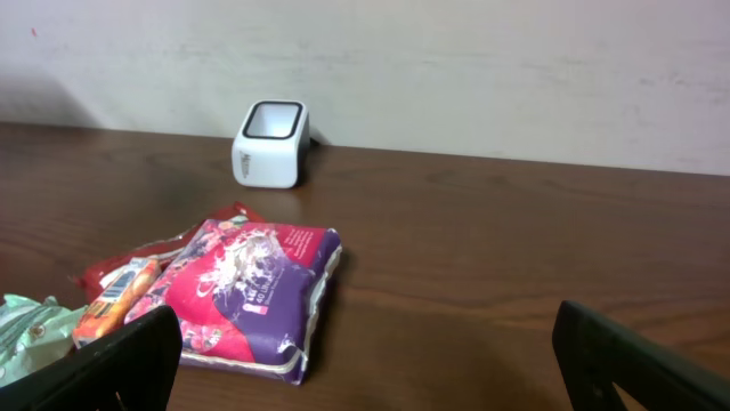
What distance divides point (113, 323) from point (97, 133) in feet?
1.91

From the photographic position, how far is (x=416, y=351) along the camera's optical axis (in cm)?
28.1

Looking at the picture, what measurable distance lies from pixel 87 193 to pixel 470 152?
0.55 m

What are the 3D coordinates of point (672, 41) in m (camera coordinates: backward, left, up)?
(-0.466, -0.395, 0.206)

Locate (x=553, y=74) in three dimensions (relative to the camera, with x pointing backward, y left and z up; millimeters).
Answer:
(-509, -266, 178)

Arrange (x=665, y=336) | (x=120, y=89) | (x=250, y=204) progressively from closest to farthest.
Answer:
(x=665, y=336) → (x=250, y=204) → (x=120, y=89)

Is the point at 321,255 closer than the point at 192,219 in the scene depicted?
Yes

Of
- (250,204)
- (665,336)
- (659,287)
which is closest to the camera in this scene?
(665,336)

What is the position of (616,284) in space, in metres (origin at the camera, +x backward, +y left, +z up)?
(-0.339, -0.236, -0.075)

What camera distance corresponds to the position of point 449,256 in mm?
377

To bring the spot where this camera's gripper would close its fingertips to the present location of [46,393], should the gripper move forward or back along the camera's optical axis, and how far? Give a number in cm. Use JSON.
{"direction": "back", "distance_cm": 3.9}

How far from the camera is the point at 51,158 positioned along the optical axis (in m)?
0.58

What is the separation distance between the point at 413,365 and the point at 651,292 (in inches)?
9.25

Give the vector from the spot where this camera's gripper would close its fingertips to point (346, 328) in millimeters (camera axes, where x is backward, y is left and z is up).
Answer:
(-206, 12, -66)

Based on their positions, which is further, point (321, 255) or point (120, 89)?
point (120, 89)

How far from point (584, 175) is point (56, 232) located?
0.68 metres

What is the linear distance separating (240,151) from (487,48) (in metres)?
0.36

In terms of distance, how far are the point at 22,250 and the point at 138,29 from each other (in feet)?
1.26

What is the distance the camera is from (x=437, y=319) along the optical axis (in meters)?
0.31

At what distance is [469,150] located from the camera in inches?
23.07

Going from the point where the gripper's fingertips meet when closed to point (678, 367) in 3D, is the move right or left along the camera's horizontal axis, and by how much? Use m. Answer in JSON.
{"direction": "right", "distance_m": 0.052}

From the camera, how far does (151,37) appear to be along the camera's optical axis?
0.59 metres

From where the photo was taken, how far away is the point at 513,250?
384 millimetres

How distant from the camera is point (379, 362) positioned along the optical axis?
27.3 cm

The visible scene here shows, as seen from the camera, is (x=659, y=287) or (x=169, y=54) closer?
(x=659, y=287)

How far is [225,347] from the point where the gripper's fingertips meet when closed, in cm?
17.2

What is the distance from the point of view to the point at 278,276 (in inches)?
10.52
